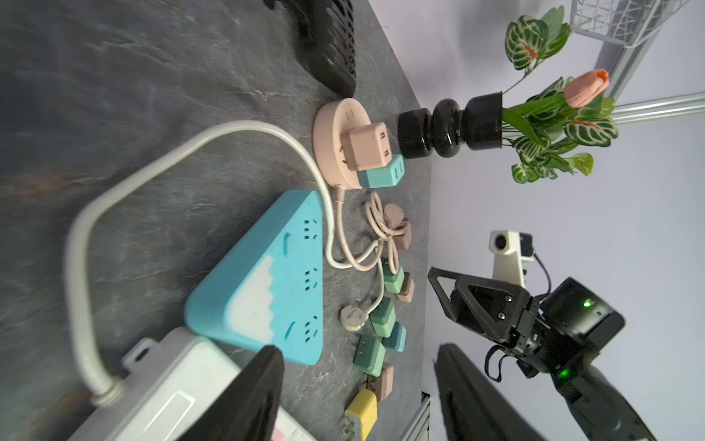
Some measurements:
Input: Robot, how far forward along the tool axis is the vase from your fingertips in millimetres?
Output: about 404 mm
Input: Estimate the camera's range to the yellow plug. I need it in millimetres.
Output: about 319 mm
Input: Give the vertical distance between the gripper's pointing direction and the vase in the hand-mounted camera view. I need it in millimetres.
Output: up 19 mm
